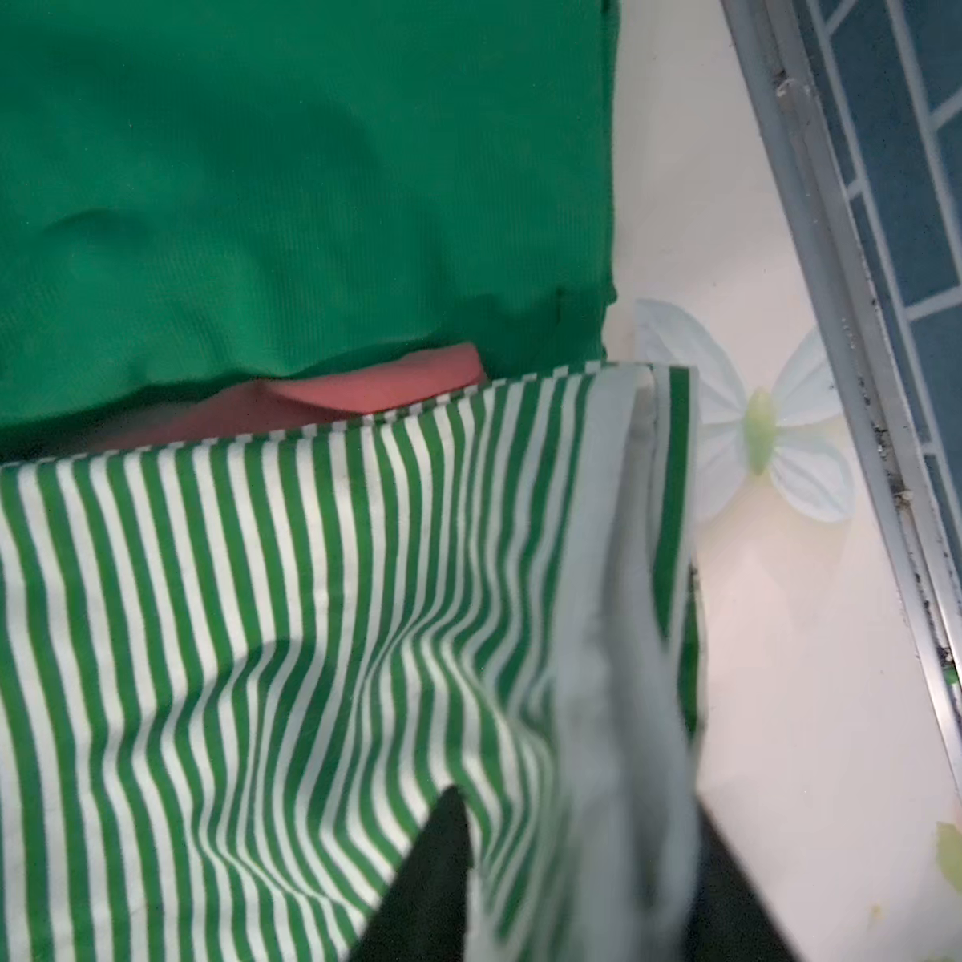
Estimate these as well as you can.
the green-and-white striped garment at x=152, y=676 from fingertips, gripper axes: 13.0 centimeters to the left, 3.6 centimeters down and 6.5 centimeters forward
